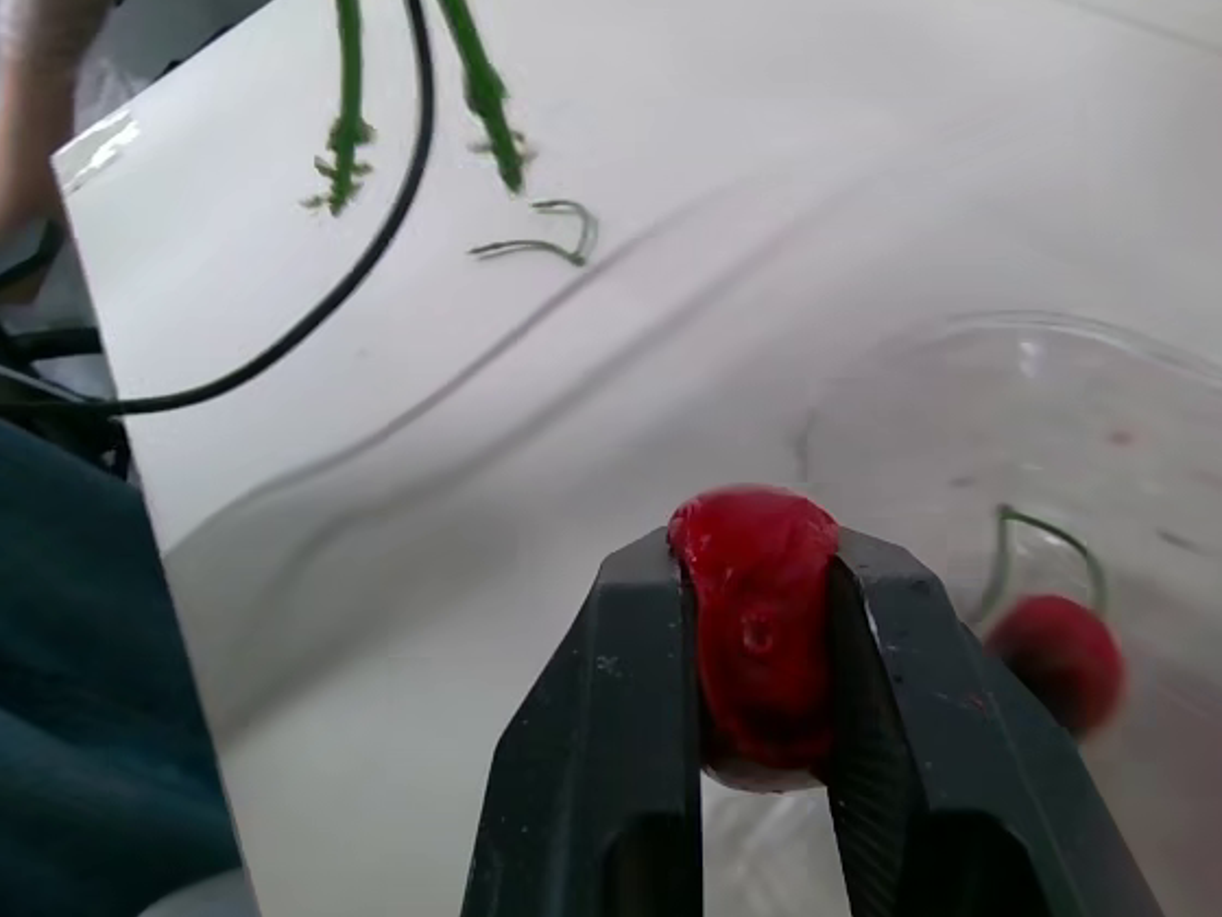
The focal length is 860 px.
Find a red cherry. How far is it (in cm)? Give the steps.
Pixel: (753, 625)
Edges: (753, 487), (753, 763)
Size in the image = 763 − 487 = 276 px
Real size ≈ 2.6 cm
Depth = focal length × real size ÷ size in the image = 860 × 2.6 ÷ 276 = 8.1 cm
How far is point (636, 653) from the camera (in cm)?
6.8
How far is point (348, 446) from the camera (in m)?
0.319
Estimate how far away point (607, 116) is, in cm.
36.4
